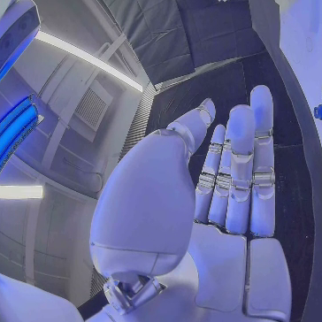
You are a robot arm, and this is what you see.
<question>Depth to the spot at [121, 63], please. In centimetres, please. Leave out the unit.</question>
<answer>184.8</answer>
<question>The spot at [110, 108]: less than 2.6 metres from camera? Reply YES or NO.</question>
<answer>YES.</answer>
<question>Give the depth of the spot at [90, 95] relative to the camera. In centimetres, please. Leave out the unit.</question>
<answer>149.5</answer>
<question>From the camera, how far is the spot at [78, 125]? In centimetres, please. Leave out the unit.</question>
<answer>140.5</answer>
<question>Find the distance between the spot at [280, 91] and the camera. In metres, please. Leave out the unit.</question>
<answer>0.469</answer>
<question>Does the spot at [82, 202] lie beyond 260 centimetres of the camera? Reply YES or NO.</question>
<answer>NO.</answer>
